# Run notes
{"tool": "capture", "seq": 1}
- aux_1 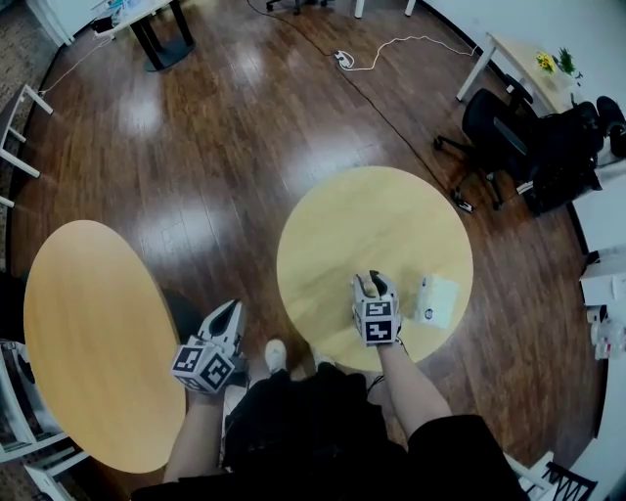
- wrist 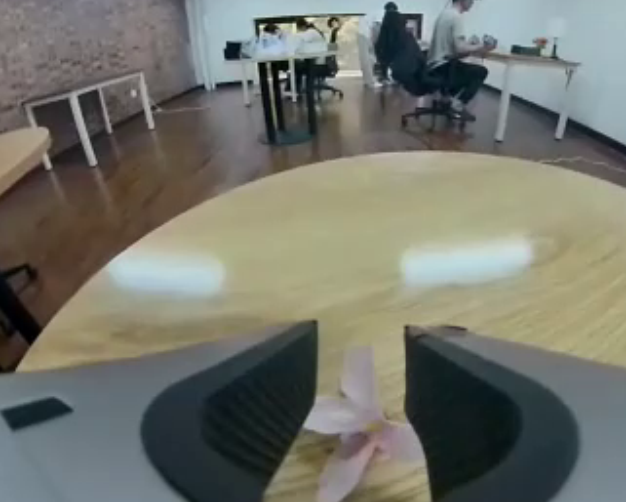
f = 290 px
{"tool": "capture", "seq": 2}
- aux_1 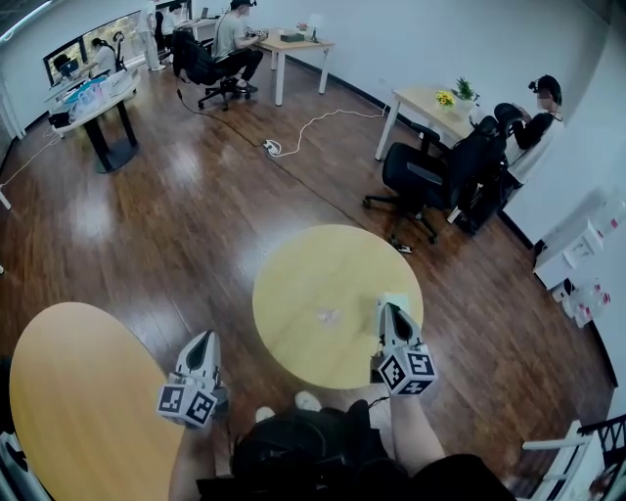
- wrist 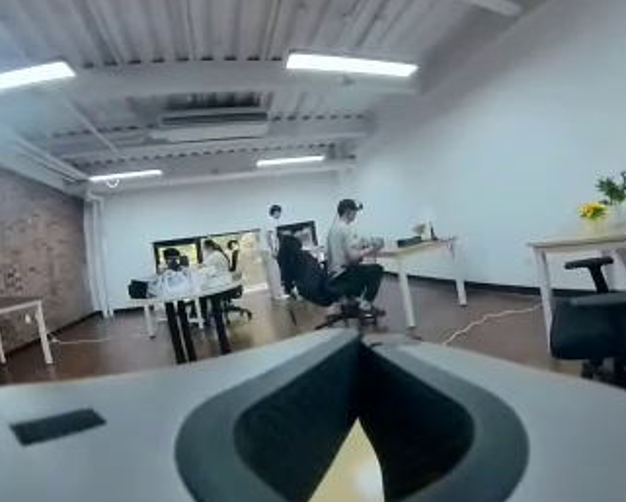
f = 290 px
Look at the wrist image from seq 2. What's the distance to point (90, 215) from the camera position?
Estimated at 5.02m.

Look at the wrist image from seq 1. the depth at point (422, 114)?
Depth: 2.55m.

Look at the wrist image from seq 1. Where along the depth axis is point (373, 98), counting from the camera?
I'd say 3.58m.

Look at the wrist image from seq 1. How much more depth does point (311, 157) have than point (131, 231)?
Just about 0.55m.

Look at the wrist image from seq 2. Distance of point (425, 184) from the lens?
I'd say 3.69m.

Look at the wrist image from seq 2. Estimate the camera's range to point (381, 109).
Roughly 4.21m from the viewpoint.

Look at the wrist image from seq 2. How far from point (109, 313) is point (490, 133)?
Looks like 6.71m.

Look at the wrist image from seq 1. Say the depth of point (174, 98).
4.63m.

